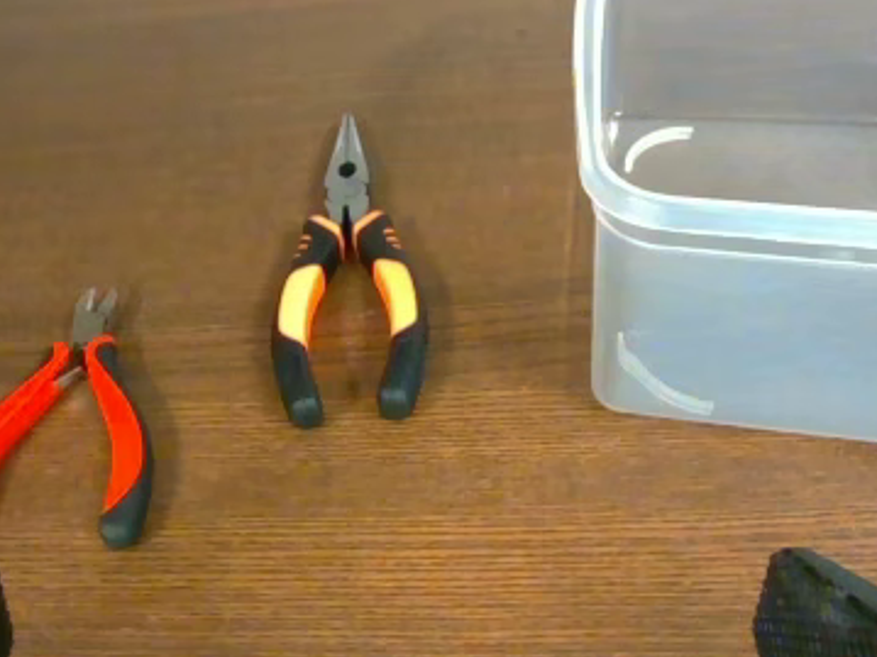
Would the orange-and-black-handled pliers at x=84, y=357 be right of centre in a horizontally flipped copy of this image?
a. yes b. no
a
In the camera view, is neither 'the gripper is left of the orange-and-black-handled pliers at x=84, y=357' nor 'the orange-and-black-handled pliers at x=84, y=357 is right of the gripper' false?
a. no b. yes
a
